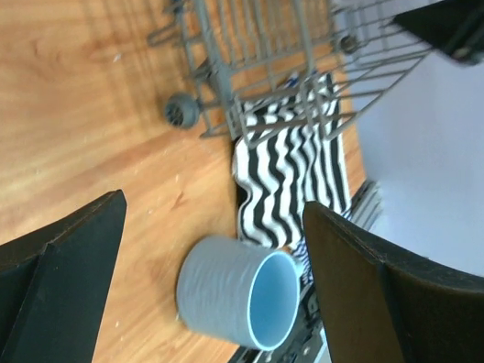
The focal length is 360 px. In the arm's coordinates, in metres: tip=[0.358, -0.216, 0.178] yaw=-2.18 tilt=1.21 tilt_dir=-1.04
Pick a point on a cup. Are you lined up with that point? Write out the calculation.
Cup: at (238, 288)
Spot straight below the gripper: (46, 201)
Offset right in the picture ≈ 0.144 m
Offset up in the picture ≈ -0.070 m
Picture right, in the arm's axes = (cos(yaw), sin(yaw)) = (cos(-2.18), sin(-2.18)) = (-0.572, -0.820)
Picture up, in the arm's axes = (-sin(yaw), cos(yaw)) = (0.820, -0.572)
Move = offset right * picture right + offset up * picture up = 0.144 * (-0.572, -0.820) + (-0.070) * (0.820, -0.572) = (-0.140, -0.078) m
New position = tip + move = (0.358, -0.216) + (-0.140, -0.078) = (0.218, -0.294) m
Length of the move = sqrt((-0.140)^2 + (-0.078)^2) = 0.160 m
Lined up (within 0.02 m)? 0.160 >= 0.02, so no
